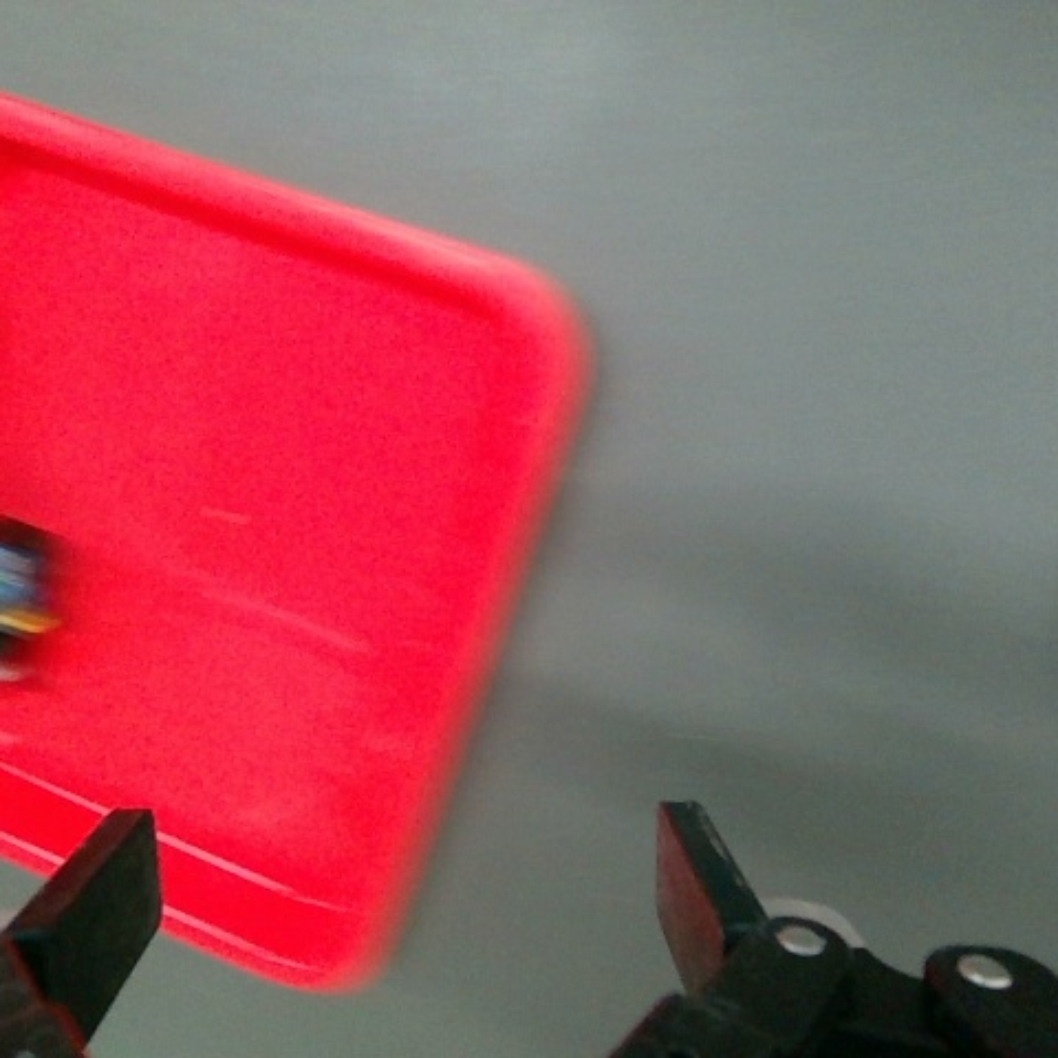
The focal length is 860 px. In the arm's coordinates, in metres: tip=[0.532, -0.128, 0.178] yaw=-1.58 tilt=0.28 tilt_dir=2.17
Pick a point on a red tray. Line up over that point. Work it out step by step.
Red tray: pixel (278, 408)
Going straight down, the gripper lands at: (545, 582)
Gap right in the picture ≈ -0.109 m
Gap up in the picture ≈ 0.068 m
Picture right, in the arm's axes = (cos(yaw), sin(yaw)) = (cos(-1.58), sin(-1.58)) = (-0.009, -1.000)
Picture up, in the arm's axes = (-sin(yaw), cos(yaw)) = (1.000, -0.009)
Move = gap right · picture right + gap up · picture up = -0.109 · (-0.009, -1.000) + 0.068 · (1.000, -0.009) = (0.069, 0.108) m
New position = tip + move = (0.532, -0.128) + (0.069, 0.108) = (0.601, -0.020) m
Length of the move = √(0.069² + 0.108²) = 0.128 m
Lined up already (within 0.02 m)? 0.128 ≥ 0.02, so no
